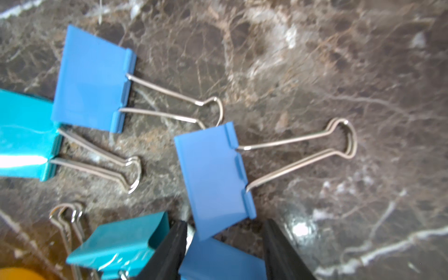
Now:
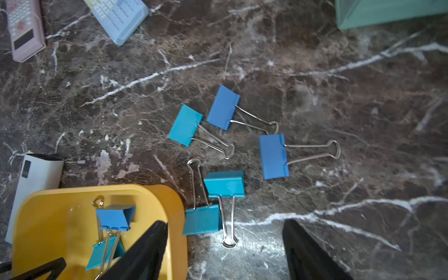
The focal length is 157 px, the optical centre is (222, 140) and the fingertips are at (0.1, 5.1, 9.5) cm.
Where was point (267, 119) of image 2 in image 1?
[199, 96]
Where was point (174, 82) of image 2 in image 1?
[3, 45]
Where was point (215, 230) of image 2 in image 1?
out of view
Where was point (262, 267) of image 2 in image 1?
out of view
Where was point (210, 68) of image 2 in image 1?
[69, 4]
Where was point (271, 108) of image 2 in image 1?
[205, 69]
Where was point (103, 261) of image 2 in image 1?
out of view
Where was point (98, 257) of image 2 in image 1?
out of view
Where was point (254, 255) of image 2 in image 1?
out of view
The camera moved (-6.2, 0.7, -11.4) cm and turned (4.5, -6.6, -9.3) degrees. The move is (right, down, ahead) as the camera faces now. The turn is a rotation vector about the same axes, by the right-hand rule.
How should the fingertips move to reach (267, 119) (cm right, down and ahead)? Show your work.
In image 1: (199, 96)
Lens distortion: small
Without the rotation = (199, 96) rotated by (-4.5, 6.6, 9.3) degrees = (224, 108)
Parallax in x = 224 - 267 = -43 px
Pixels from centre = 224 - 222 = 2 px
Depth = (focal length * move right - pixels from centre * move ahead) / parallax = (157 * (-6.2) - 2 * (-11.4)) / (-43) = (-973.4 - (-22.8)) / (-43) = -950.6 / (-43) = 22.1 cm
Right of the camera ~ 6.4 cm
Down from the camera ~ -2.7 cm
Offset = (right, down, depth) - fingertips = (6.4, -2.7, 22.1) - (0.1, 5.1, 9.5) = (6.3, -7.8, 12.6) cm
If I closed now, would that point be between the fingertips? no
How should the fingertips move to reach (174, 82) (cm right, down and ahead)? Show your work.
In image 1: (3, 45)
Lens distortion: small
Without the rotation = (3, 45) rotated by (-4.5, 6.6, 9.3) degrees = (70, 45)
Parallax in x = 70 - 174 = -104 px
Pixels from centre = 70 - 222 = -152 px
Depth = (focal length * move right - pixels from centre * move ahead) / parallax = (157 * (-6.2) - (-152) * (-11.4)) / (-104) = (-973.4 - 1732.8) / (-104) = -2706.2 / (-104) = 26.0 cm
Right of the camera ~ -7.9 cm
Down from the camera ~ -9.0 cm
Offset = (right, down, depth) - fingertips = (-7.9, -9.0, 26.0) - (0.1, 5.1, 9.5) = (-8.0, -14.1, 16.5) cm
If I closed now, would that point be between the fingertips? no
